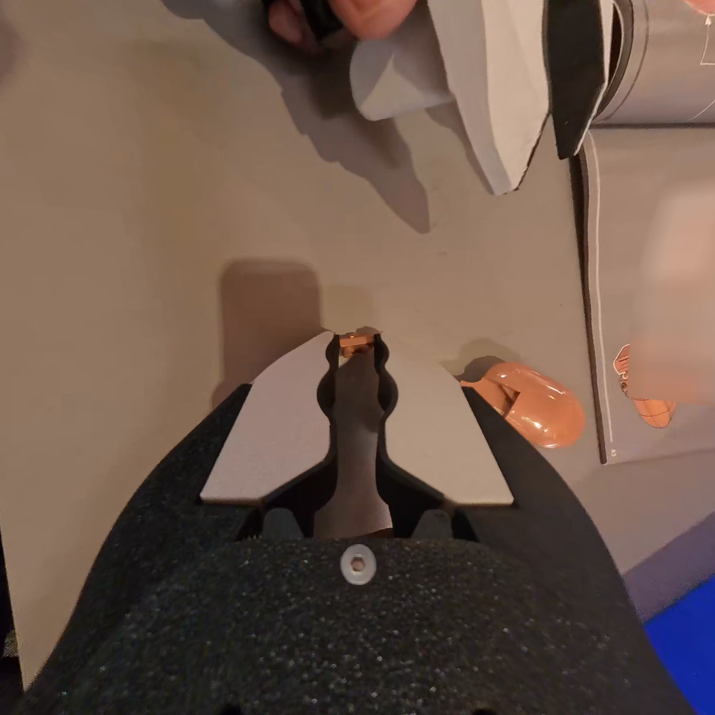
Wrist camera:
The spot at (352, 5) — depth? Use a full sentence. Relative to the camera, the spot at (352, 5) sits at a depth of 0.076 m.
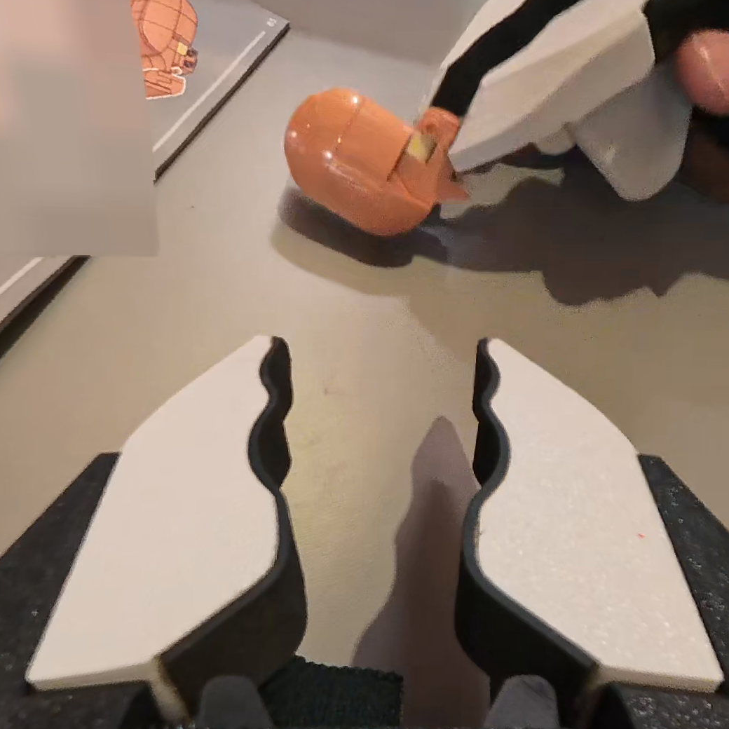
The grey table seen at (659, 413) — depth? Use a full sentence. Relative to the camera, the grey table seen at (659, 413) sits at a depth of 0.187 m.
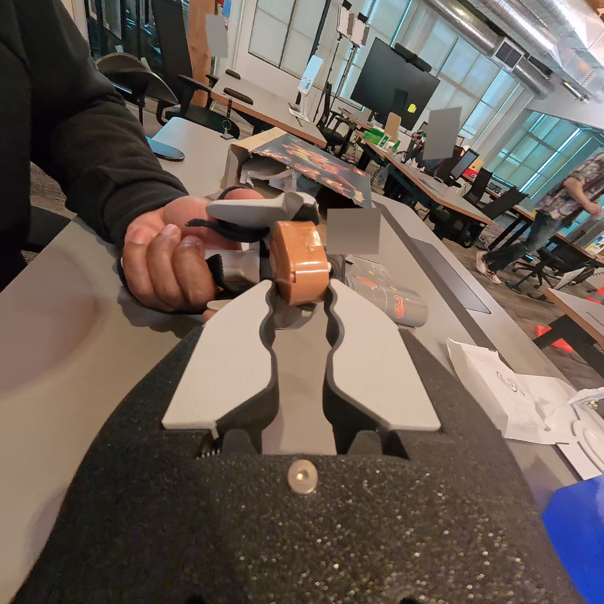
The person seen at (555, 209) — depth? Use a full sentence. Relative to the camera, the person seen at (555, 209) sits at a depth of 2.672 m.
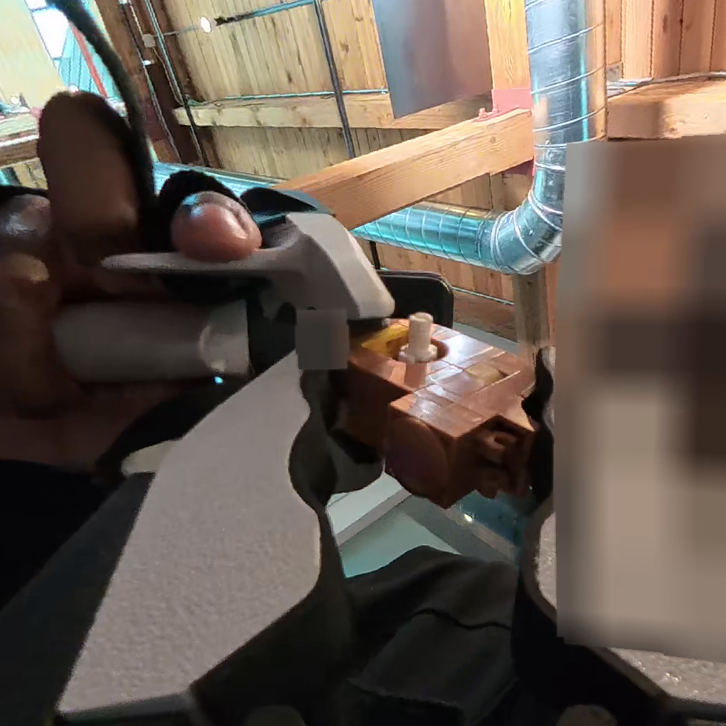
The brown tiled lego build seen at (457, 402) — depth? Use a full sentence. Relative to the camera, the brown tiled lego build seen at (457, 402) sits at a depth of 0.114 m.
